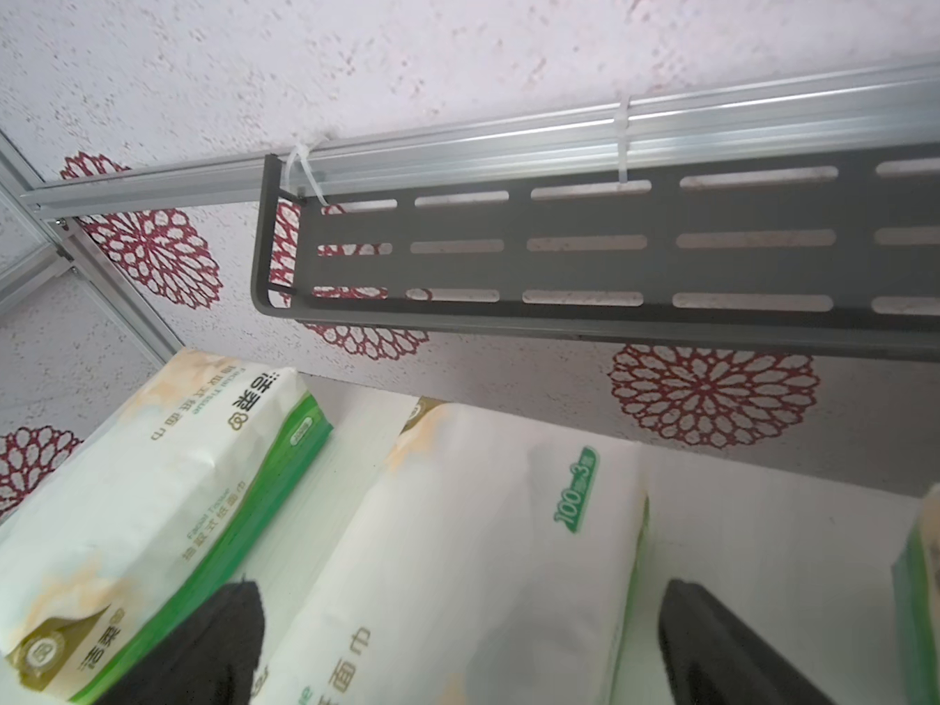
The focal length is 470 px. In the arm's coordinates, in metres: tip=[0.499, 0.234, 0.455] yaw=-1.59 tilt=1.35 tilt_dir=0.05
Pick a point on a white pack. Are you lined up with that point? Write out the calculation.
White pack: at (449, 646)
Where the gripper would land, going straight down: (496, 666)
Gap right in the picture: about -0.012 m
Gap up in the picture: about 0.005 m
Picture right, in the arm's axes = (cos(yaw), sin(yaw)) = (cos(-1.59), sin(-1.59)) = (-0.019, -1.000)
Picture up, in the arm's axes = (-sin(yaw), cos(yaw)) = (1.000, -0.019)
Move = gap right * picture right + gap up * picture up = -0.012 * (-0.019, -1.000) + 0.005 * (1.000, -0.019) = (0.005, 0.012) m
New position = tip + move = (0.499, 0.234) + (0.005, 0.012) = (0.504, 0.246) m
Distance to move = sqrt(0.005^2 + 0.012^2) = 0.013 m
Lined up (within 0.02 m)? 0.013 < 0.02, so yes
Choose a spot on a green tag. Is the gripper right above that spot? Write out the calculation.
Green tag: at (570, 507)
Where the gripper would land, going straight down: (496, 666)
Gap right in the picture: about 0.024 m
Gap up in the picture: about 0.036 m
Picture right, in the arm's axes = (cos(yaw), sin(yaw)) = (cos(-1.59), sin(-1.59)) = (-0.019, -1.000)
Picture up, in the arm's axes = (-sin(yaw), cos(yaw)) = (1.000, -0.019)
Move = gap right * picture right + gap up * picture up = 0.024 * (-0.019, -1.000) + 0.036 * (1.000, -0.019) = (0.036, -0.025) m
New position = tip + move = (0.499, 0.234) + (0.036, -0.025) = (0.535, 0.209) m
Distance to move = sqrt(0.036^2 + (-0.025)^2) = 0.044 m
Lined up (within 0.02 m)? 0.044 >= 0.02, so no
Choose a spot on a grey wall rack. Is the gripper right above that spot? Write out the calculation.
Grey wall rack: at (927, 252)
Where the gripper would land, going straight down: (496, 666)
Gap right in the picture: about 0.210 m
Gap up in the picture: about 0.161 m
Picture right, in the arm's axes = (cos(yaw), sin(yaw)) = (cos(-1.59), sin(-1.59)) = (-0.019, -1.000)
Picture up, in the arm's axes = (-sin(yaw), cos(yaw)) = (1.000, -0.019)
Move = gap right * picture right + gap up * picture up = 0.210 * (-0.019, -1.000) + 0.161 * (1.000, -0.019) = (0.157, -0.213) m
New position = tip + move = (0.499, 0.234) + (0.157, -0.213) = (0.656, 0.021) m
Distance to move = sqrt(0.157^2 + (-0.213)^2) = 0.265 m
Lined up (within 0.02 m)? 0.265 >= 0.02, so no
